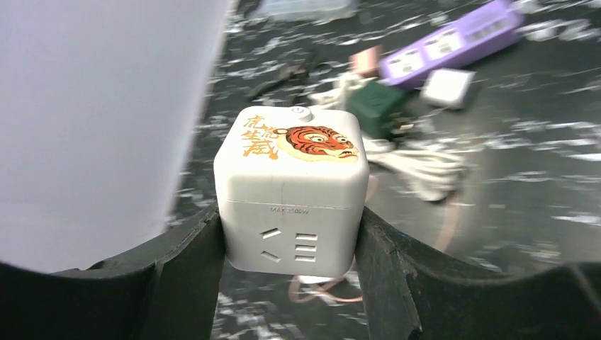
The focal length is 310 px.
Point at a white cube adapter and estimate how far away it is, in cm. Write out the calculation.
Position in the image: (445, 88)
Edge pixels: (442, 107), (450, 69)
Apparent size = sqrt((450 - 442)^2 + (107 - 69)^2) = 39 px
Actual size ≈ 4.7 cm
Depth = focal length * actual size / apparent size = 310 * 4.7 / 39 = 37.4 cm
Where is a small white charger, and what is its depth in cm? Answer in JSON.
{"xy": [290, 166], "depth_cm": 10.5}
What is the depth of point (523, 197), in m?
0.33
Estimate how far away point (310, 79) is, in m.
0.55
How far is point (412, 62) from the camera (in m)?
0.41
